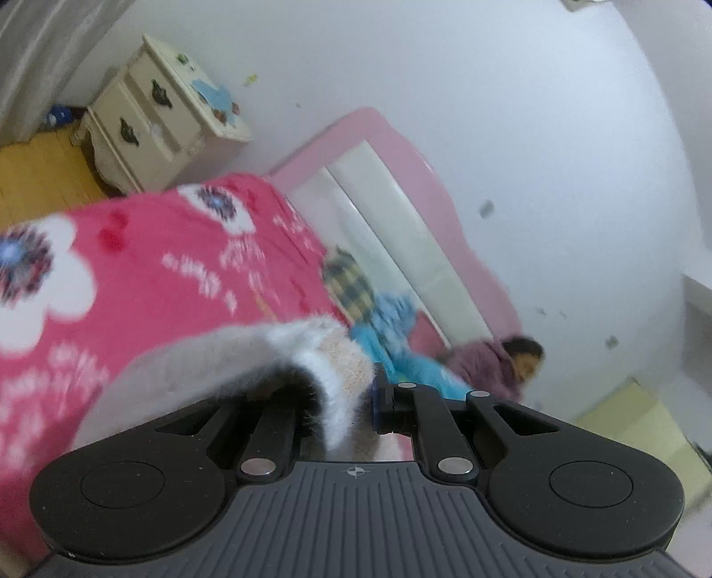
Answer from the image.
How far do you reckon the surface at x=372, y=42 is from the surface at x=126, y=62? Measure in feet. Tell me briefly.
I get 3.2 feet.

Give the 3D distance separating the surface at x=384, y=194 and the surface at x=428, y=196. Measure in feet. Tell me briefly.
Roughly 0.6 feet in a straight line.

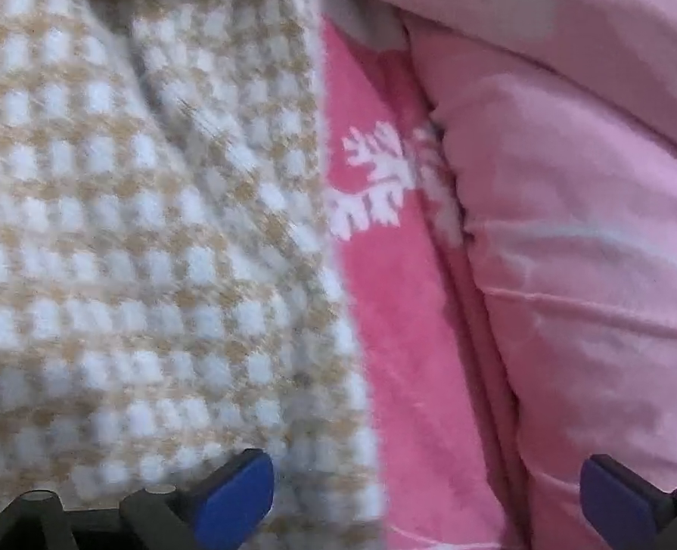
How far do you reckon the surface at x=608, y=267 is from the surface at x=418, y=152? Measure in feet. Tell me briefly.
I get 0.3 feet.

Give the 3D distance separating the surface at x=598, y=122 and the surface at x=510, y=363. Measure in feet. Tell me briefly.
Roughly 0.4 feet in a straight line.

